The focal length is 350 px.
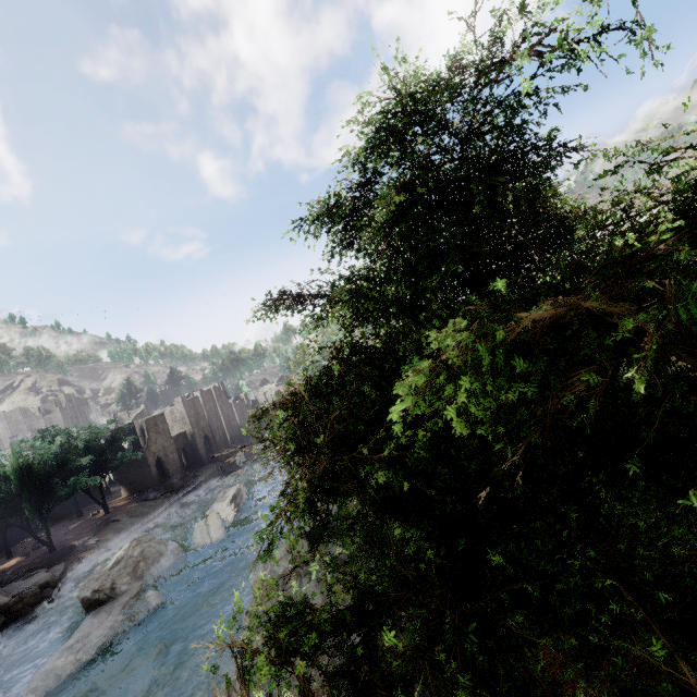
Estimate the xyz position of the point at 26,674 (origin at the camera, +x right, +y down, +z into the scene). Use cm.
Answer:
(-1916, 1942, 2075)

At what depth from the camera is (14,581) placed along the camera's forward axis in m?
29.9

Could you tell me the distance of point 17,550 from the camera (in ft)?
132

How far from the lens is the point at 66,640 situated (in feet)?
69.3

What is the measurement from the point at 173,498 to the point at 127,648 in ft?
94.6

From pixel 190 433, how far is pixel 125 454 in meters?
15.0

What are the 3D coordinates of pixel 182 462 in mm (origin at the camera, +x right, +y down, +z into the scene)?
(-27656, 18951, 58031)

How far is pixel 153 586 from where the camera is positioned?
26188 mm

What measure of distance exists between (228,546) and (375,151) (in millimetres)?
33169

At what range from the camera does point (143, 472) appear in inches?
1982

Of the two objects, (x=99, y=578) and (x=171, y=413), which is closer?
(x=99, y=578)

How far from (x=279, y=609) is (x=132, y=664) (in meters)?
23.2

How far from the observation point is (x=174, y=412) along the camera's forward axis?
6125 centimetres

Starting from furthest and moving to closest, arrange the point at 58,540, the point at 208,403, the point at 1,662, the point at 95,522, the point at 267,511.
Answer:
the point at 208,403 > the point at 95,522 > the point at 58,540 > the point at 267,511 > the point at 1,662

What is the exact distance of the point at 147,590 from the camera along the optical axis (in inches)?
953

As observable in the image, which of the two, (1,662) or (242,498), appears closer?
(1,662)

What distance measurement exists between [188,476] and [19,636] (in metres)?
29.4

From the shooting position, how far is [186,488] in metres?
50.7

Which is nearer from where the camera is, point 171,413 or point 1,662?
point 1,662

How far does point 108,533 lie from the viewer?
1542 inches

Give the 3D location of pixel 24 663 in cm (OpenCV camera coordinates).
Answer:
(-2019, 1965, 2172)

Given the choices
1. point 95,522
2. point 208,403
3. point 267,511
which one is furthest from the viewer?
point 208,403

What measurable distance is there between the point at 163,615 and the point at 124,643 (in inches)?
90.5
